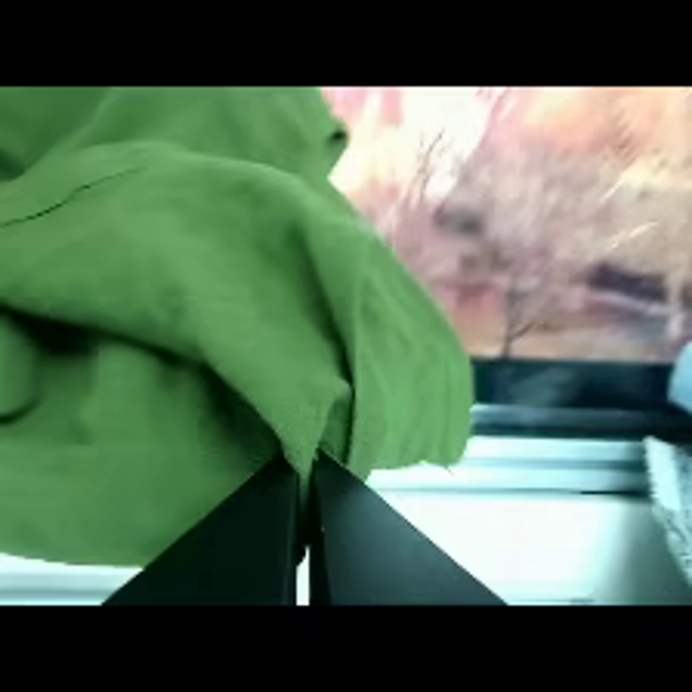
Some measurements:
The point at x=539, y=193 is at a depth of 0.488 m.
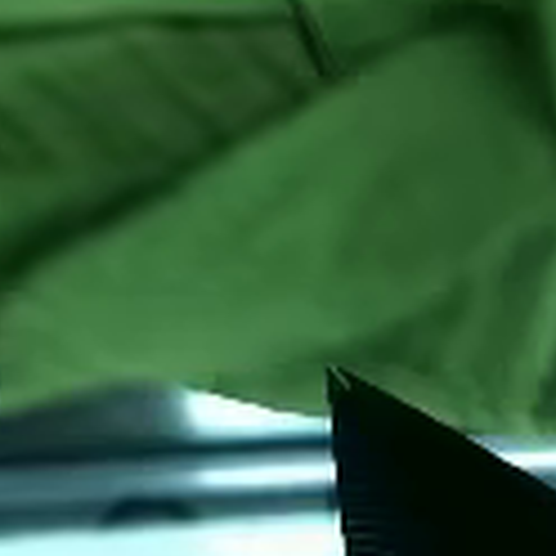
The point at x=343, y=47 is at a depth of 0.222 m.
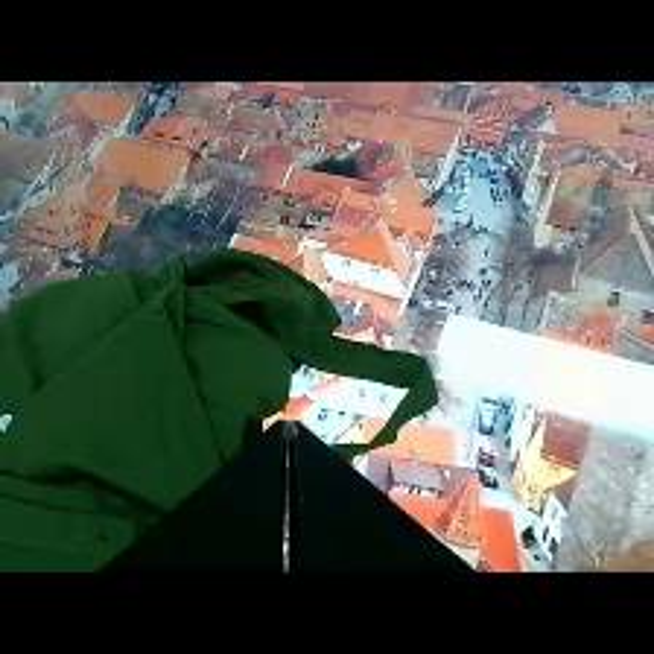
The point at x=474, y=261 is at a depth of 0.540 m.
